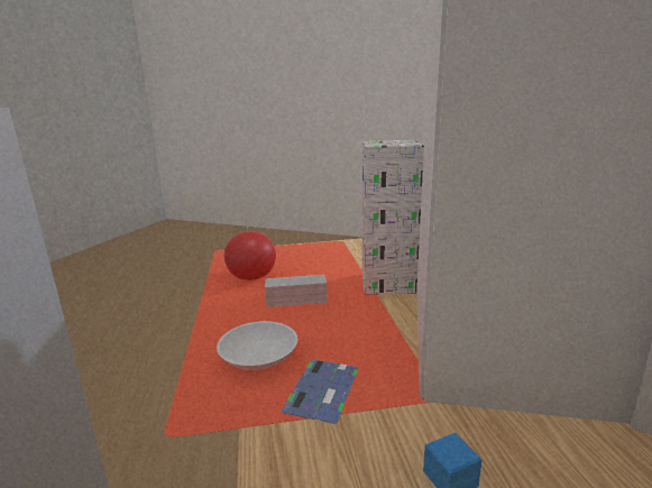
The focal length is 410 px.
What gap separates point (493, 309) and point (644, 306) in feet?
0.368

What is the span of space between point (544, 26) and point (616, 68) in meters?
0.056

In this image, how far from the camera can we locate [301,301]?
585mm

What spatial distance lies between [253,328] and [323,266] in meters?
0.245

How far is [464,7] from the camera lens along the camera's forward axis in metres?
0.284

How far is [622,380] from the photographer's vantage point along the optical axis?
0.349 meters

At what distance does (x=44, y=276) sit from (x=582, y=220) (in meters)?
0.835

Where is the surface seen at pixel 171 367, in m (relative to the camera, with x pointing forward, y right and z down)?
(2.001, -0.749, 0.598)

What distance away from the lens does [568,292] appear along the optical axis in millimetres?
334

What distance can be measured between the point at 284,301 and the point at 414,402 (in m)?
0.247

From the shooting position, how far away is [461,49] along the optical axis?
29.2cm

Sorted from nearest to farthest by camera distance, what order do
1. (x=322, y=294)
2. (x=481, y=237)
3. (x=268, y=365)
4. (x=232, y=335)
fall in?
(x=481, y=237)
(x=268, y=365)
(x=232, y=335)
(x=322, y=294)

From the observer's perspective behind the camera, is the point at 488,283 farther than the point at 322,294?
No

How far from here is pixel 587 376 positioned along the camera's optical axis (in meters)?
0.354

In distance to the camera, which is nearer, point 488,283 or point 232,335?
point 488,283

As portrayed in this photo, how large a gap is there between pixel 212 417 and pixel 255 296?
0.248m

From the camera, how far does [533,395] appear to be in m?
0.370

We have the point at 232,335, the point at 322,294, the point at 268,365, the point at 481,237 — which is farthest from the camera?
the point at 322,294

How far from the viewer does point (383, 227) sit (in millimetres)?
578

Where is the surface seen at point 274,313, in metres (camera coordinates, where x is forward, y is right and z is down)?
(0.565, -0.071, 0.095)

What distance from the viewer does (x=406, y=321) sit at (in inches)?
21.12

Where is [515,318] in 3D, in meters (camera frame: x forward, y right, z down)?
(0.349, 0.159, 0.063)
